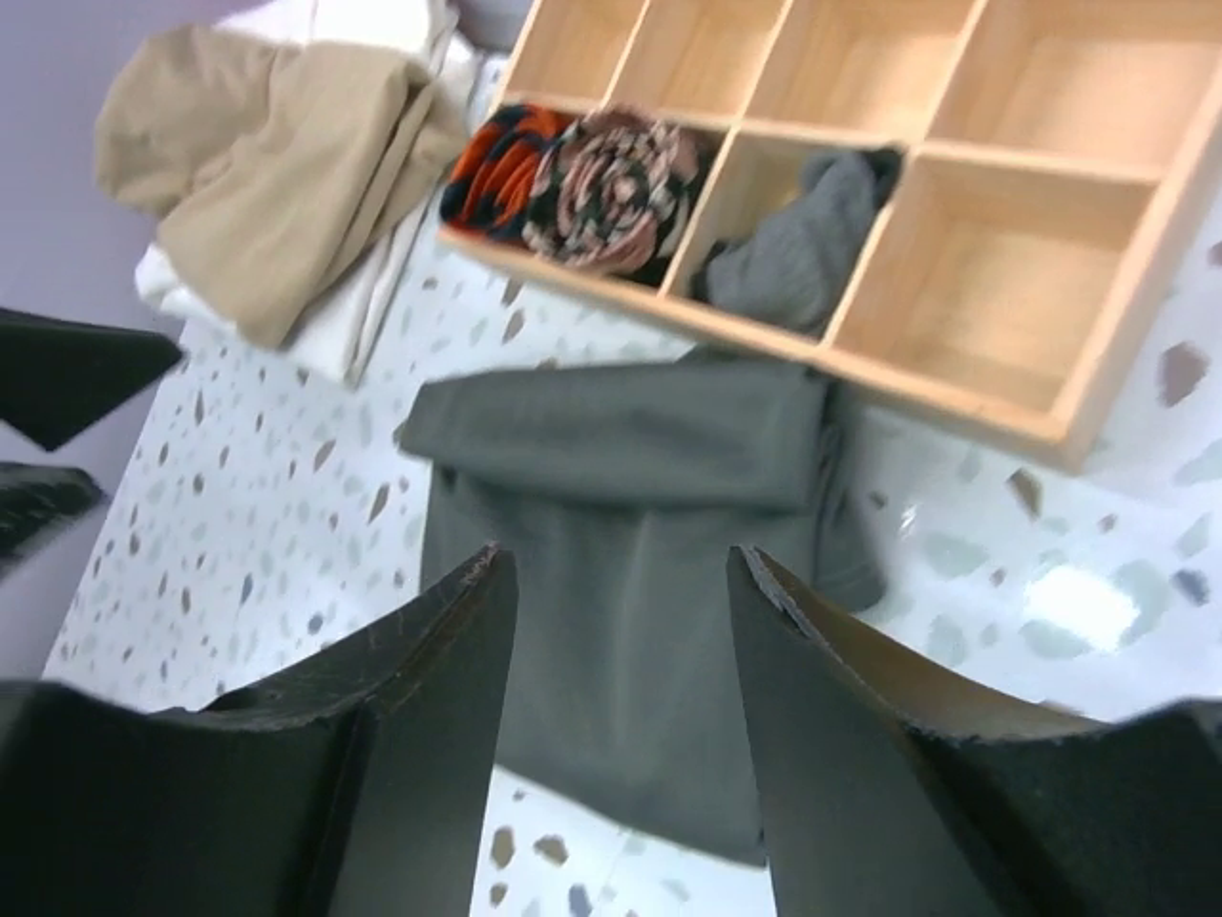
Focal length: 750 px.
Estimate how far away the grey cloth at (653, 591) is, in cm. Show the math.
True size ≈ 19.1 cm
Opposite edges: (615, 367), (697, 847)
Apparent size = √((697 − 615)² + (847 − 367)²) = 487 px
Depth = focal length × true size ÷ apparent size = 750 × 19.1 ÷ 487 = 29.4 cm
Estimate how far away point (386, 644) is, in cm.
9.2
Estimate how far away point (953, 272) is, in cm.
28.3
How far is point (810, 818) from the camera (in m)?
0.085
